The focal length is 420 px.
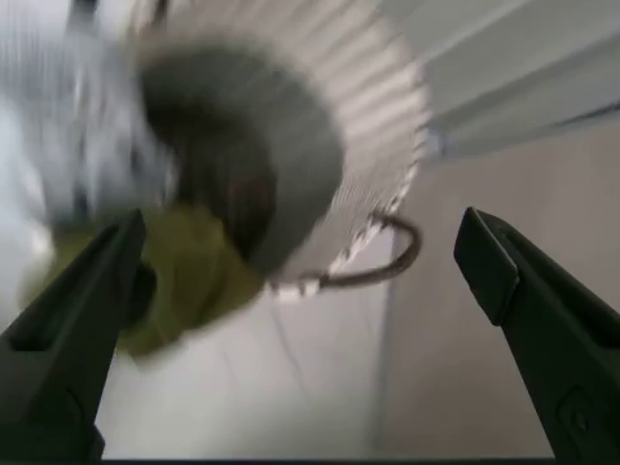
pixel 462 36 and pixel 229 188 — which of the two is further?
pixel 462 36

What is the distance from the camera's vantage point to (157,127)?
0.701 m

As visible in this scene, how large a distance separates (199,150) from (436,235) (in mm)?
668

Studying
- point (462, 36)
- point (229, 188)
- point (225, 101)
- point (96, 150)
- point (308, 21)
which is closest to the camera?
point (96, 150)

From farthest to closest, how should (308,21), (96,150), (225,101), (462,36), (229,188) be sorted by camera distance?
(462,36) → (229,188) → (225,101) → (308,21) → (96,150)

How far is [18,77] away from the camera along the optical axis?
0.844 ft

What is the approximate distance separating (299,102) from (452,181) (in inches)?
24.96

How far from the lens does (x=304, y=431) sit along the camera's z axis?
0.916 m

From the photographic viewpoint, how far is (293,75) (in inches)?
25.17

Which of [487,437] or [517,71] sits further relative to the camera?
[517,71]

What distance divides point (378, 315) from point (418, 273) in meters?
0.152

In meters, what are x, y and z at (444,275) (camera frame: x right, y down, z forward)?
(0.332, 0.106, 1.076)

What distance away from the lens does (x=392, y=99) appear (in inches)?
24.80

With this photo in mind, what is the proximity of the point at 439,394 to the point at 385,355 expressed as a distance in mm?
176

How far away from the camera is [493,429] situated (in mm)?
859

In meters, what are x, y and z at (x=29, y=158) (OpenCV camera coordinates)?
(-0.188, -0.050, 0.264)

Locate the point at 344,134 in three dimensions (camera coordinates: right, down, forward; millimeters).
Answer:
(55, -160, 689)

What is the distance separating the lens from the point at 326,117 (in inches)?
27.17

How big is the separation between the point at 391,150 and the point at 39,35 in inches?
18.24

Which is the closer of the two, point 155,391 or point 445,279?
point 155,391

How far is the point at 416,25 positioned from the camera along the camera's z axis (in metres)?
1.033

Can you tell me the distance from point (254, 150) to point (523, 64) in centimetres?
76.6

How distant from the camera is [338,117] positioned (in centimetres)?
68.2
